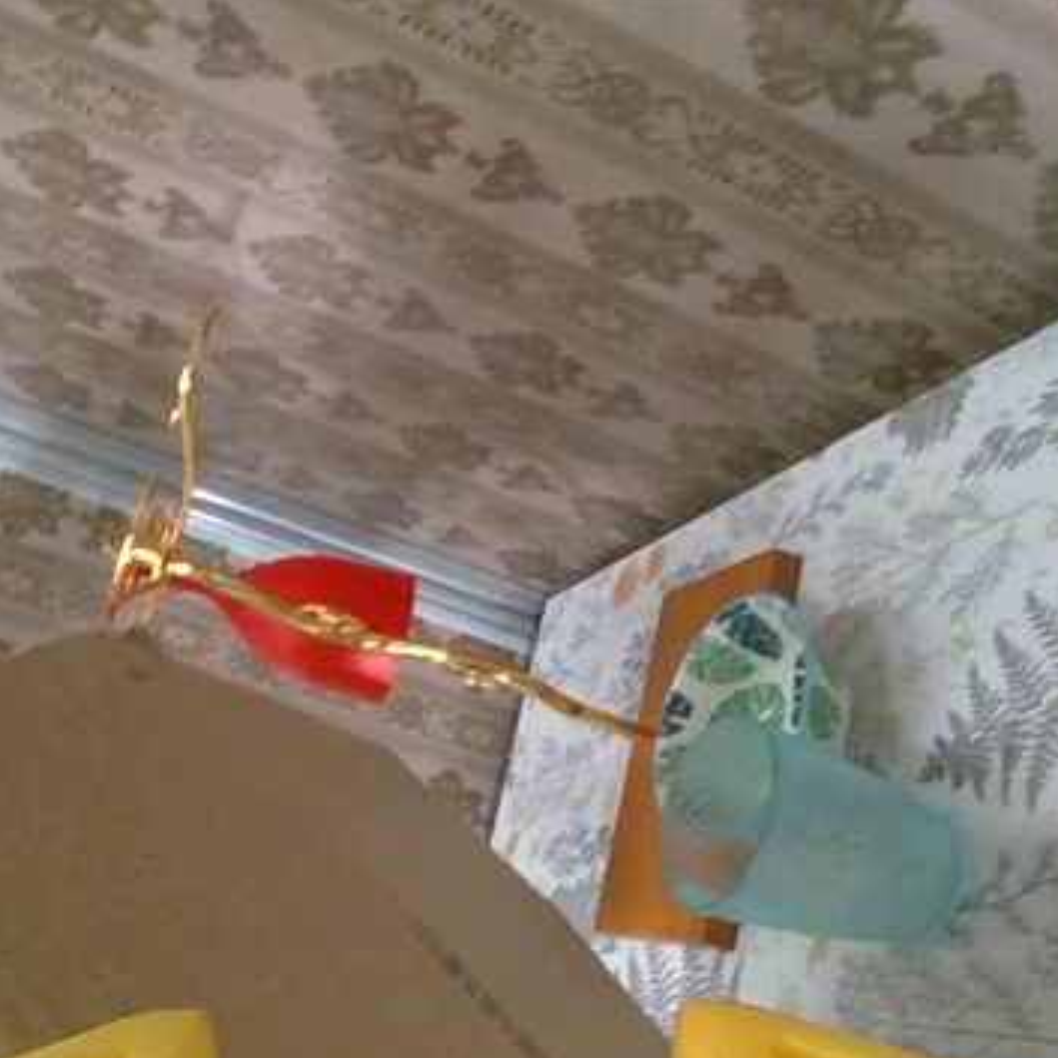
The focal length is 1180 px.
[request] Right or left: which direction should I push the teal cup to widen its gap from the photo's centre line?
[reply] Right
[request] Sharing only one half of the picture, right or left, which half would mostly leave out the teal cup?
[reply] Left
